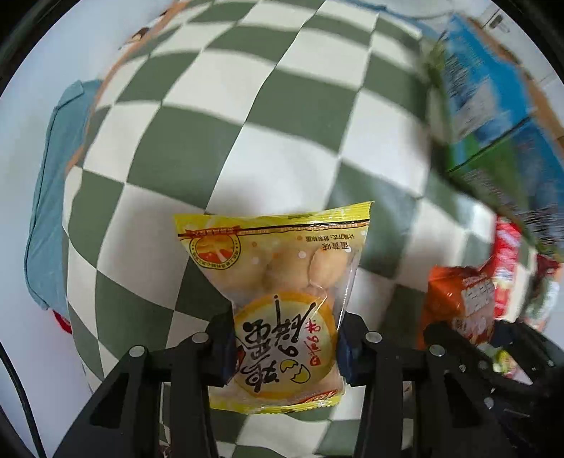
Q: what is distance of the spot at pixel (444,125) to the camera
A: about 0.147 m
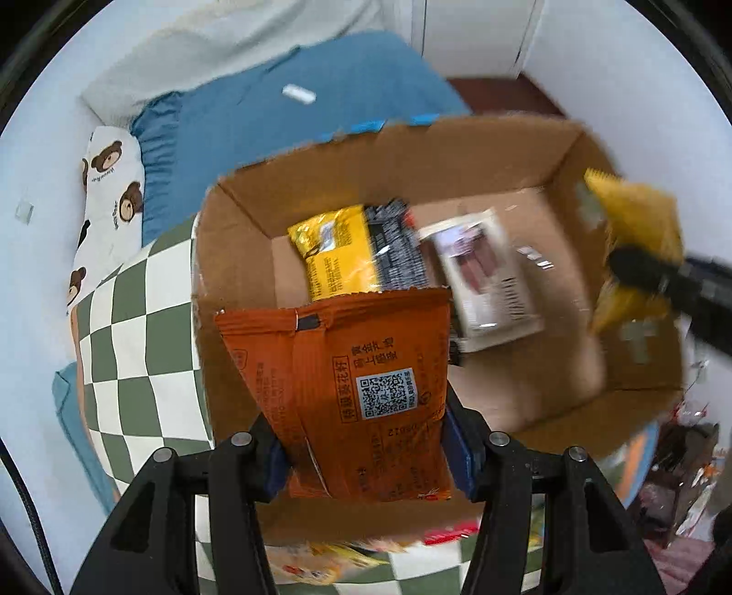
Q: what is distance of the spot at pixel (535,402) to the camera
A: about 0.212 m
